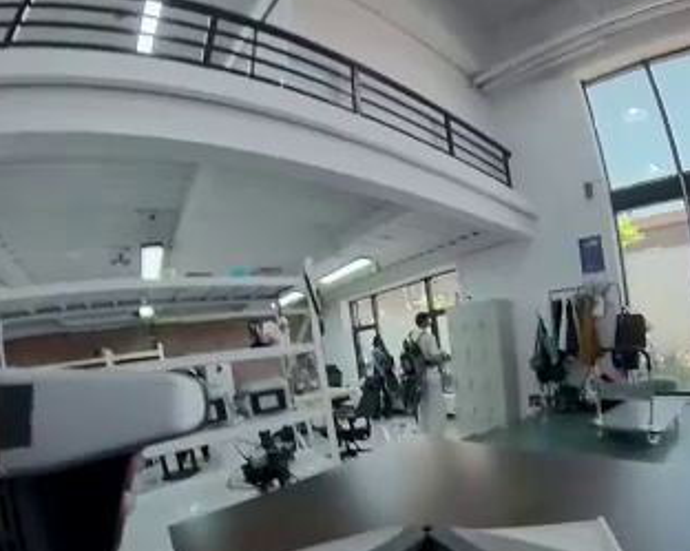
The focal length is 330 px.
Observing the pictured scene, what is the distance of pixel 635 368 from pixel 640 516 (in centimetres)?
391.3

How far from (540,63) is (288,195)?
13.081 feet

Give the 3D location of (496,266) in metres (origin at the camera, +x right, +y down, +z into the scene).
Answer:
(2.297, -0.204, 4.842)

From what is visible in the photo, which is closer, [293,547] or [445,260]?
[293,547]

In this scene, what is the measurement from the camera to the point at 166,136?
2.032 meters

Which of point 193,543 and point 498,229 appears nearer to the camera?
point 193,543

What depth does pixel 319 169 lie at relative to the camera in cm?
260.5

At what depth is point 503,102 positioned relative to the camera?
4.909 m

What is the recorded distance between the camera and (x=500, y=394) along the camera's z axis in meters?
4.130

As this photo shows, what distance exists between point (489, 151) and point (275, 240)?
10.556 ft

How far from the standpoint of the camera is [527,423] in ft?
11.358

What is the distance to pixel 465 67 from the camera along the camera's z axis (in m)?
4.805

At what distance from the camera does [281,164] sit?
2.506 metres

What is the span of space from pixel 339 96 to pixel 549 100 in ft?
10.789

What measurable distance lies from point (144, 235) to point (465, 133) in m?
4.127

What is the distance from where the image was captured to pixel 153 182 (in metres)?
2.961

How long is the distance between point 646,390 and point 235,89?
382.1 cm

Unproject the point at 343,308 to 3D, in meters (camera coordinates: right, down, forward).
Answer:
(-0.037, 0.742, 7.688)

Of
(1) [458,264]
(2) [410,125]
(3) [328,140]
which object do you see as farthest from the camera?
(1) [458,264]

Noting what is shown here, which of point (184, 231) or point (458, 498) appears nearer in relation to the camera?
point (458, 498)

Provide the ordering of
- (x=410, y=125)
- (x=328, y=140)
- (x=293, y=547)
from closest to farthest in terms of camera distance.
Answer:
(x=293, y=547) → (x=328, y=140) → (x=410, y=125)

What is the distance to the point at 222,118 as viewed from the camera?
2239 mm

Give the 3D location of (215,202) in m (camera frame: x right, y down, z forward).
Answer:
(-1.268, -0.731, 3.380)
